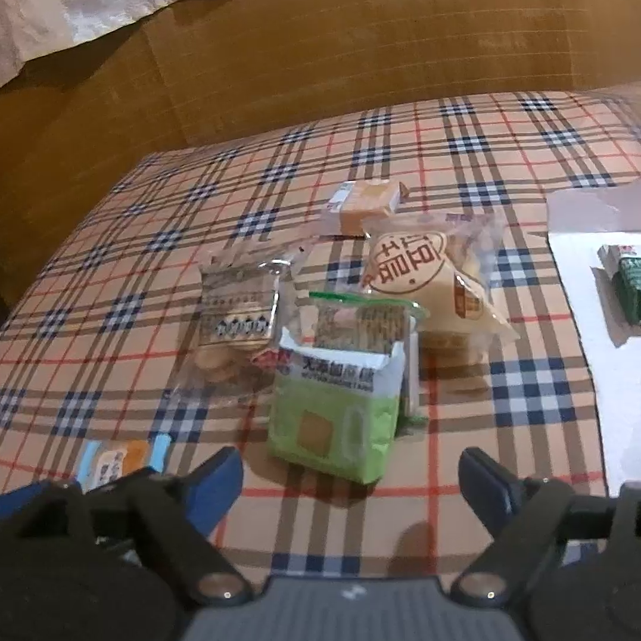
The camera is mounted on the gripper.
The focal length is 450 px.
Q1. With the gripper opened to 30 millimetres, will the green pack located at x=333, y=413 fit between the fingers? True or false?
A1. false

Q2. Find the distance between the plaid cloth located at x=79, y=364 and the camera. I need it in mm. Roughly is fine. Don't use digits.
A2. three hundred six millimetres

